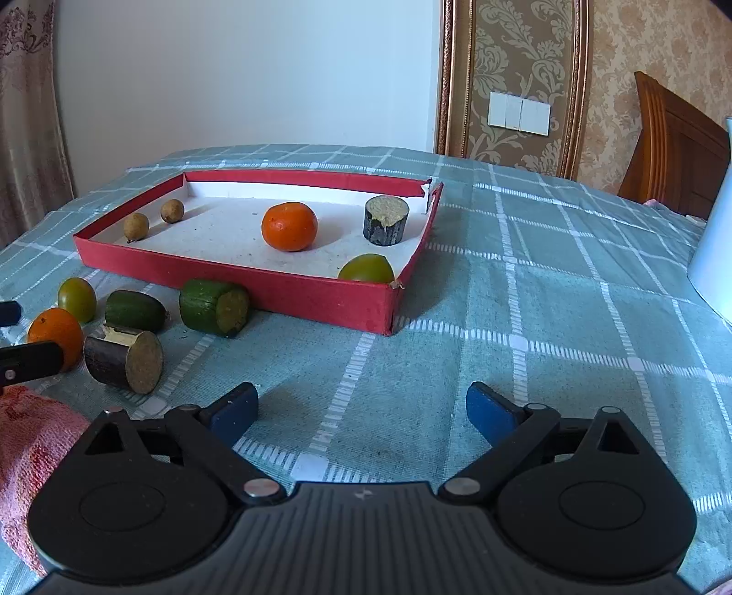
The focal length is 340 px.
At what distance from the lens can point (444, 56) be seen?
0.627 meters

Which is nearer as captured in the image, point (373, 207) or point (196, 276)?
point (196, 276)

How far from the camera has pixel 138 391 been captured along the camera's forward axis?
14.6cm

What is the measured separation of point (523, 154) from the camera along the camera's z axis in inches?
30.28

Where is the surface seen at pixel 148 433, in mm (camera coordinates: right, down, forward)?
(-58, 35, 74)

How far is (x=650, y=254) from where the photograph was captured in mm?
312

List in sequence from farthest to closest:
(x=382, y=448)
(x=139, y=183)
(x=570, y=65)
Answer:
(x=570, y=65)
(x=139, y=183)
(x=382, y=448)

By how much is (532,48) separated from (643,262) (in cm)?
67.3

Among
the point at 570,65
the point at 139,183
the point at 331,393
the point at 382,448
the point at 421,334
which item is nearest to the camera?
the point at 382,448

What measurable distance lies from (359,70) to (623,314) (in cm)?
83.0

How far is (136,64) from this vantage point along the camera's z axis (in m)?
0.661

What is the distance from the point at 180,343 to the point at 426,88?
86.8cm

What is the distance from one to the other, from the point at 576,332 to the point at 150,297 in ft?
0.927

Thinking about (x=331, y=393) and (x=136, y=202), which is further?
(x=136, y=202)

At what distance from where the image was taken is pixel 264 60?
709 mm

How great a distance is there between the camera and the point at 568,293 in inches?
9.29

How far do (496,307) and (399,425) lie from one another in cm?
11.6

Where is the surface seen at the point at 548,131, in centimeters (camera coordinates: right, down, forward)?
(48.8, -45.7, 72.4)

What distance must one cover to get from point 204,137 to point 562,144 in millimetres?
1007

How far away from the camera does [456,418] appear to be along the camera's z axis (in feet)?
0.498

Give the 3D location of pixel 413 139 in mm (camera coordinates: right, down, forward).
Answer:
(137, -448, 845)

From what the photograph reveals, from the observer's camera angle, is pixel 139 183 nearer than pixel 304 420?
No

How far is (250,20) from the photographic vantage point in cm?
63.3
